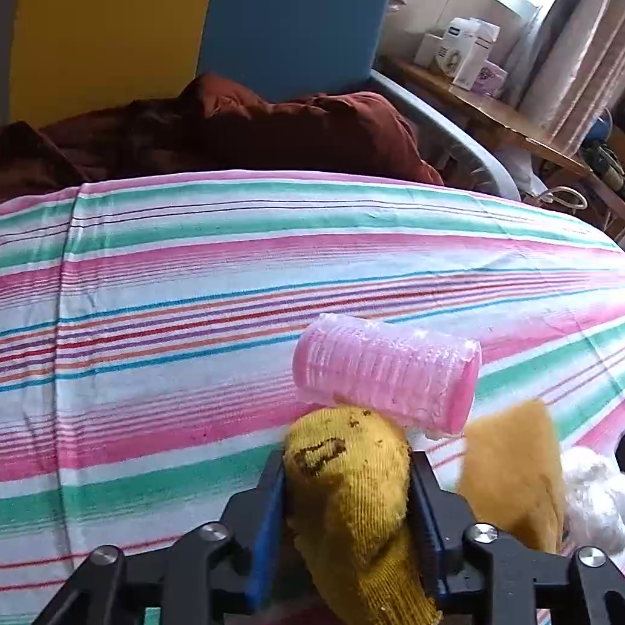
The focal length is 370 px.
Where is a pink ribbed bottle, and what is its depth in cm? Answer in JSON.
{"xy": [416, 376], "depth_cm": 11.5}
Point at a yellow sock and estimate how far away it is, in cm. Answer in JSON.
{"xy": [346, 458], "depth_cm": 9.6}
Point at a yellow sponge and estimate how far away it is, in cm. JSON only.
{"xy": [510, 483], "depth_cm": 11.3}
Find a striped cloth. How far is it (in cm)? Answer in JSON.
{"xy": [77, 362], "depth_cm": 12.8}
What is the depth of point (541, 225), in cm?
38.0
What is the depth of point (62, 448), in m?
0.108
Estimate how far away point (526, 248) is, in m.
0.320
